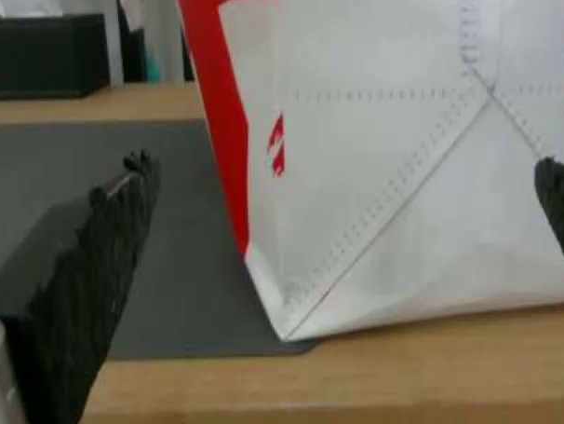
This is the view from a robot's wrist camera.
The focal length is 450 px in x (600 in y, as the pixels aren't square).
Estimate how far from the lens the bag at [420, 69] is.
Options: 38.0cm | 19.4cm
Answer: 19.4cm
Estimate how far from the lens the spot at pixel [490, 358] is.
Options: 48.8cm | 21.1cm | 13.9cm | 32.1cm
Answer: 21.1cm
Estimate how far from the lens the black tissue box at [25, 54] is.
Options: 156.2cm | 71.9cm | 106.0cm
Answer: 71.9cm
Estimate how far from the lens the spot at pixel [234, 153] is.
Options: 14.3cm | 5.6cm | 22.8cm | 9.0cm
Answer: 22.8cm
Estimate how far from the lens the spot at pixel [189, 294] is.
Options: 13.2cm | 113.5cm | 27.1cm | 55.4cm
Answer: 27.1cm
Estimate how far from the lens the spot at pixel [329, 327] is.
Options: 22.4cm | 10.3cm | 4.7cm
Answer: 22.4cm
